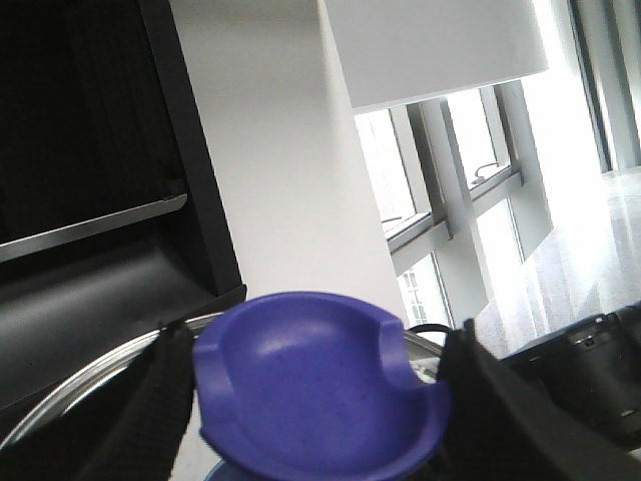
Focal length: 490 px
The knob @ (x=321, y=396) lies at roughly 103mm from the camera.
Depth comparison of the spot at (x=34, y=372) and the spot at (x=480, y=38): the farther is the spot at (x=480, y=38).
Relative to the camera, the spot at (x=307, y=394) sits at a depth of 103mm.
